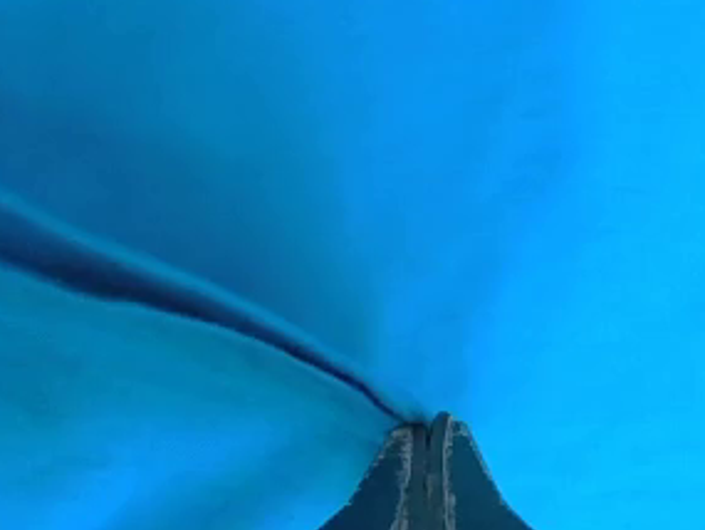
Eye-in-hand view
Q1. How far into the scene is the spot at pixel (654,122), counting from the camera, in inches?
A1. About 7.7 in.

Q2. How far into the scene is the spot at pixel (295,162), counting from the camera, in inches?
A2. About 6.8 in.

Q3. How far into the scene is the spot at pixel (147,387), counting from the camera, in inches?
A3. About 6.8 in.

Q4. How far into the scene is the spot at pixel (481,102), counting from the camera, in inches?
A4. About 7.1 in.

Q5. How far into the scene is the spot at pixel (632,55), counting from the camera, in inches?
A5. About 7.5 in.

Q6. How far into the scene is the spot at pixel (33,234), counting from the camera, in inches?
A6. About 6.3 in.

